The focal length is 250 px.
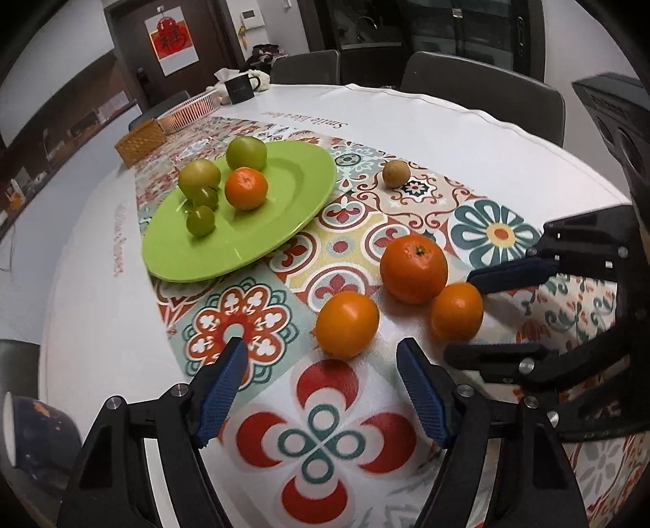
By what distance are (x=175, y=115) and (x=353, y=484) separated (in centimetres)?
94.6

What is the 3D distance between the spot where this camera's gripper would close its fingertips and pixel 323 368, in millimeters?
19

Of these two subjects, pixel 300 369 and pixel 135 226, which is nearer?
pixel 300 369

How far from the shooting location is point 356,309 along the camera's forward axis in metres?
0.125

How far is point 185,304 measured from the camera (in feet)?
0.601

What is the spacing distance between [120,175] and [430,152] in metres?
0.843

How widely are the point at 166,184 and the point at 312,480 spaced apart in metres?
0.449

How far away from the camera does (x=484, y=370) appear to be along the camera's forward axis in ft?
0.296

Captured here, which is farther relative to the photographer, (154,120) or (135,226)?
(154,120)

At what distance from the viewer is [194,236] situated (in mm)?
226

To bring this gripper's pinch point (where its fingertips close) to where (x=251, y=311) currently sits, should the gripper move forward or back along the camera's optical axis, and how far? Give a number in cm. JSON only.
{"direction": "forward", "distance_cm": 3.8}

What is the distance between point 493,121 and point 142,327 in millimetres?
591

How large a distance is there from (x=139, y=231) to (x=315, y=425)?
13.12 inches

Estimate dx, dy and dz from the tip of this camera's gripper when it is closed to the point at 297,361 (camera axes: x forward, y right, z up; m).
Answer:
(0.011, -0.014, -0.016)

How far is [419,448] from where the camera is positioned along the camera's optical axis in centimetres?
9.9

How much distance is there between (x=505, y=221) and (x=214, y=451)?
28.1cm

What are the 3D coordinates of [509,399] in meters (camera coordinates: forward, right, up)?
(0.100, 0.107, -0.070)

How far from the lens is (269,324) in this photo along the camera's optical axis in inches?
6.27

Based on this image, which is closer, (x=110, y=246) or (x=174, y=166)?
(x=110, y=246)

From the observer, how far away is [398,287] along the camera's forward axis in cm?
13.4

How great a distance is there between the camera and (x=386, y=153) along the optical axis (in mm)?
263

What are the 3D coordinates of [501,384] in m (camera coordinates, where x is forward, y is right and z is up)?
(0.106, 0.103, -0.063)

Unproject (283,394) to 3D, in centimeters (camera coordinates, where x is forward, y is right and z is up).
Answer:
(13.0, -2.2, -6.8)

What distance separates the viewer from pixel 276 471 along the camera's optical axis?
0.340 ft

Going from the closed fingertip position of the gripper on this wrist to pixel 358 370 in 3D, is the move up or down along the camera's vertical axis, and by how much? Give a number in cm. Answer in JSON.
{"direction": "down", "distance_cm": 1.8}

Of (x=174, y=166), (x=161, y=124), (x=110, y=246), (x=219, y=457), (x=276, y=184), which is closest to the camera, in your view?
(x=219, y=457)

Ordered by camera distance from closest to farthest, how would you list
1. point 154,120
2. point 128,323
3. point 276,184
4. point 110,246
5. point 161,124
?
point 128,323
point 276,184
point 110,246
point 154,120
point 161,124
